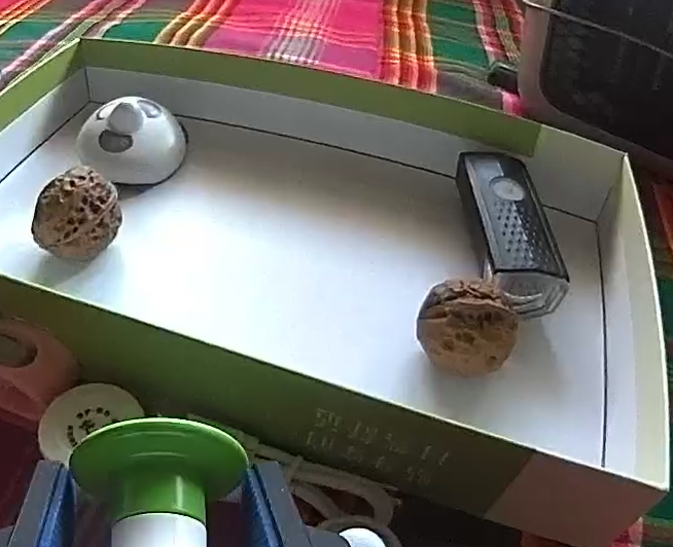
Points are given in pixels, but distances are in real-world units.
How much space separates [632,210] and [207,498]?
17.4 cm

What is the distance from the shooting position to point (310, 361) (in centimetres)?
18.1

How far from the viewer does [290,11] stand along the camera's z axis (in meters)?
0.38

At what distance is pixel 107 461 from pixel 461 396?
11.0 cm

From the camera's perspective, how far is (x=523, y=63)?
0.962 feet

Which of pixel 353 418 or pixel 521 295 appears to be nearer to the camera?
pixel 353 418

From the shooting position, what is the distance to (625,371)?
0.18m

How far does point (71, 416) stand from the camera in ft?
0.45

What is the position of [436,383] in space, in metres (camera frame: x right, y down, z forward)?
(0.030, 0.031, 0.181)

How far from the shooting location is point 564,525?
14.4cm

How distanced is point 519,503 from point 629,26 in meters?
0.21

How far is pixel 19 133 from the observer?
0.744ft

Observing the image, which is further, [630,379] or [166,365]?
[630,379]

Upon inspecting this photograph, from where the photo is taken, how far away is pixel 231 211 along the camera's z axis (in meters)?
0.23

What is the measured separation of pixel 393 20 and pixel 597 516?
13.39 inches

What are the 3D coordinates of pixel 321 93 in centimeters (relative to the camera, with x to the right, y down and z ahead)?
(-0.3, -7.2, 24.7)

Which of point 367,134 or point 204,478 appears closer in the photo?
point 204,478
